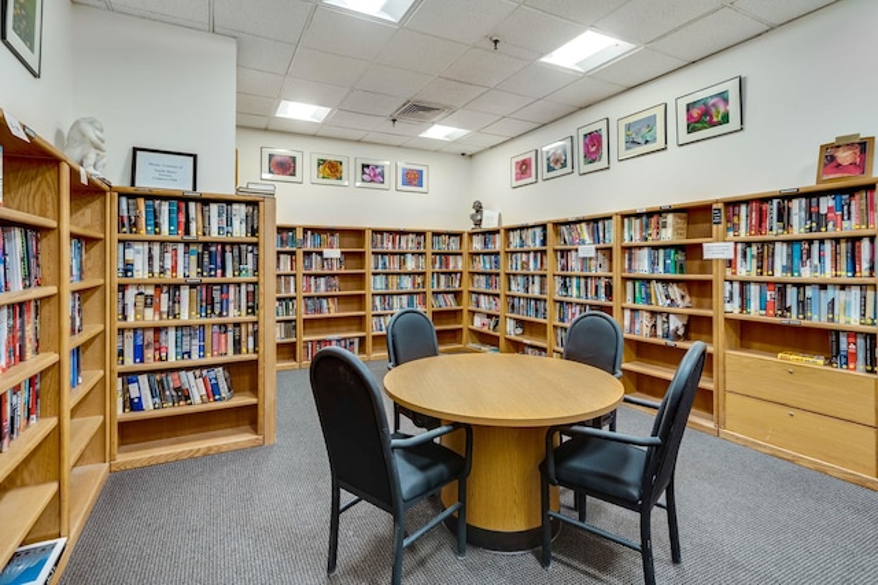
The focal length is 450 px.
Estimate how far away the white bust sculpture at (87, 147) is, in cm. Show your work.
Edge pixels: (93, 117), (93, 176)
True size: about 34.8 cm
Size in the image = 176 - 117 = 59 px
Depth = focal length * true size / size in the image = 450 * 34.8 / 59 = 265.4 cm
